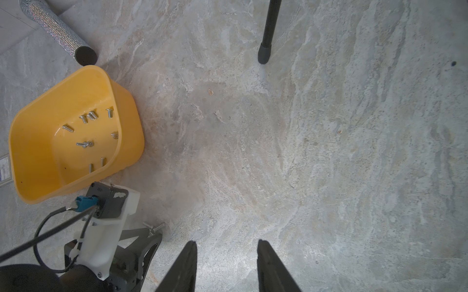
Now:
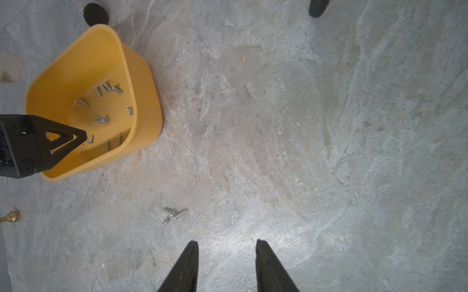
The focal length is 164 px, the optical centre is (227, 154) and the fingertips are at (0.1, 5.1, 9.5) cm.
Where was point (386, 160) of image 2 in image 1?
[322, 167]
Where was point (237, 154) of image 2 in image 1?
[210, 168]
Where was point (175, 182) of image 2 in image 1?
[156, 198]
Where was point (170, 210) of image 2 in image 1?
[151, 224]
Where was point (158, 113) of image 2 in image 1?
[141, 137]
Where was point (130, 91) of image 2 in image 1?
[116, 118]
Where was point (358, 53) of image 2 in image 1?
[294, 89]
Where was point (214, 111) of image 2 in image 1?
[190, 134]
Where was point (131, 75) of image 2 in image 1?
[118, 105]
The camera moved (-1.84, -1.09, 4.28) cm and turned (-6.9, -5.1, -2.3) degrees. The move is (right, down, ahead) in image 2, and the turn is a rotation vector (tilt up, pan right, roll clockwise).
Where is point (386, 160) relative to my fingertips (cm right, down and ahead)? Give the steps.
Same point in image 1: (322, 167)
Lens distortion: small
Corrected for the turn = (322, 167) rotated by (6.9, 5.1, 2.3) degrees = (342, 152)
Parallax in x = 342 - 386 = -44 px
Pixels from centre = 342 - 227 = 115 px
Depth = (focal length * move right - pixels from centre * move ahead) / parallax = (164 * (-1.84) - 115 * 4.28) / (-44) = (-301.76 - 492.2) / (-44) = -793.96 / (-44) = 18.0 cm
Right of the camera: about 17.6 cm
Down from the camera: about 0.6 cm
From the fingertips = (right, down, depth) - fingertips = (17.6, 0.6, 18.0) - (0.1, 5.1, 9.5) = (17.5, -4.5, 8.5) cm
Between the fingers? no
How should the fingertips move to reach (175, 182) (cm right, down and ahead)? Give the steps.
Same point in image 1: (156, 198)
Lens distortion: small
Corrected for the turn = (156, 198) rotated by (6.9, 5.1, 2.3) degrees = (173, 174)
Parallax in y = 174 - 182 = -8 px, too small to triangulate
Estimated depth: about 27.1 cm
Right of the camera: about -8.5 cm
Down from the camera: about 4.4 cm
From the fingertips = (right, down, depth) - fingertips = (-8.5, 4.4, 27.1) - (0.1, 5.1, 9.5) = (-8.6, -0.7, 17.6) cm
Between the fingers? no
